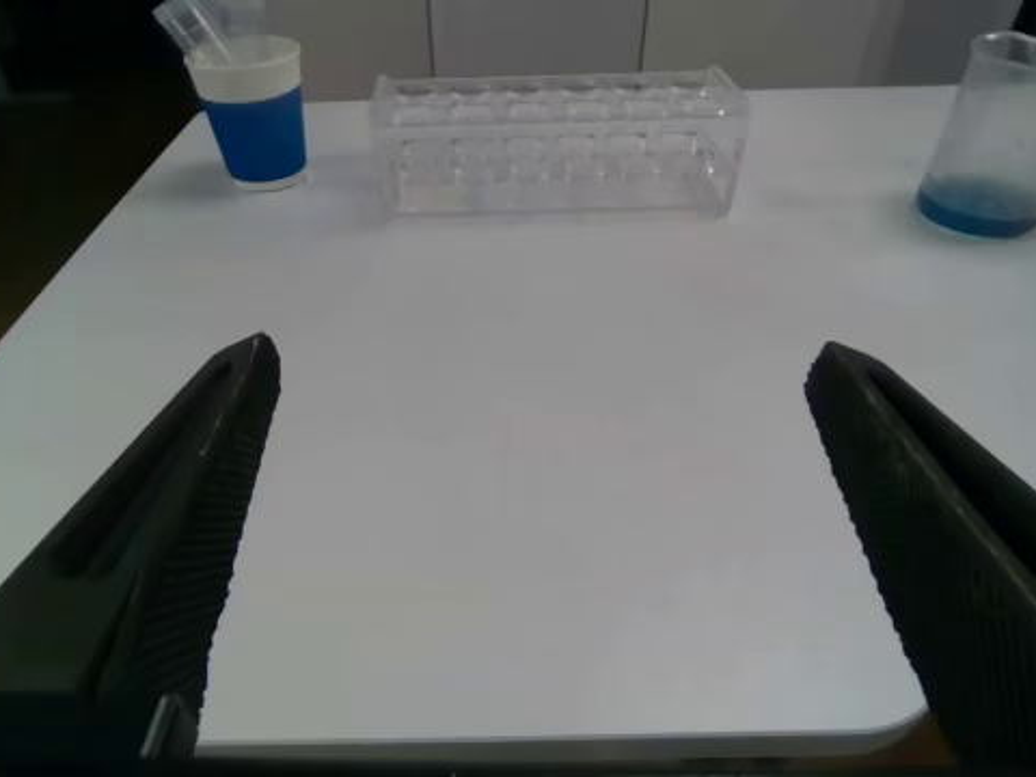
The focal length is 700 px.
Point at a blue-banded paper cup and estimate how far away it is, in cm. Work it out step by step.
Position in the image: (253, 93)
Opposite edges: (237, 41), (291, 184)
Span in pixels = sqrt((291 - 237)**2 + (184 - 41)**2) = 153 px
Physical span ~ 10.5 cm
Distance from the camera = focal length * physical span / span in pixels = 700 * 10.5 / 153 = 48.0 cm
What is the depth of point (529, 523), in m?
0.277
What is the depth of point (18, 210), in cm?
220.2
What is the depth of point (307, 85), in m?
1.221
